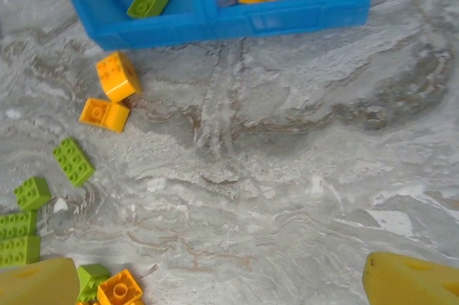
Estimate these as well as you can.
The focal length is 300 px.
To open up the sideways distance to the orange brick @ (121,290), should the arm shift right or left as seen by the wrist camera?
right
Which half of the picture would contain the part of the blue tray @ (330,1), right or left, after a flip that keeps the left and right edges where they are?
right
